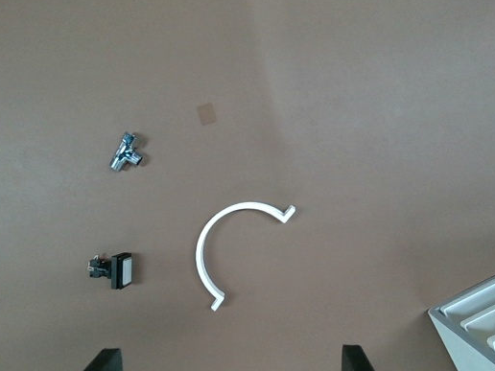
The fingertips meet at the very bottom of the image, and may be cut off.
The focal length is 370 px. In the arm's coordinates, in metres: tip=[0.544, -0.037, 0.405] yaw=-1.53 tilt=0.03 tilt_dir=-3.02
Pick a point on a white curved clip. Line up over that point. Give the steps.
White curved clip: at (283, 217)
Where the gripper would land: (250, 223)
Offset right in the image ≈ 0.050 m
Offset up in the image ≈ 0.010 m
Image right, in the arm's axes = (cos(yaw), sin(yaw)) = (cos(-1.53), sin(-1.53)) = (0.041, -0.999)
Image up, in the arm's axes = (-sin(yaw), cos(yaw)) = (0.999, 0.041)
Move = offset right × image right + offset up × image up = 0.050 × (0.041, -0.999) + 0.010 × (0.999, 0.041) = (0.012, -0.050) m
New position = tip + move = (0.544, -0.037) + (0.012, -0.050) = (0.556, -0.087) m
Length of the move = √(0.012² + (-0.050)²) = 0.051 m
Lined up before moving (within 0.02 m)? 0.051 ≥ 0.02, so no
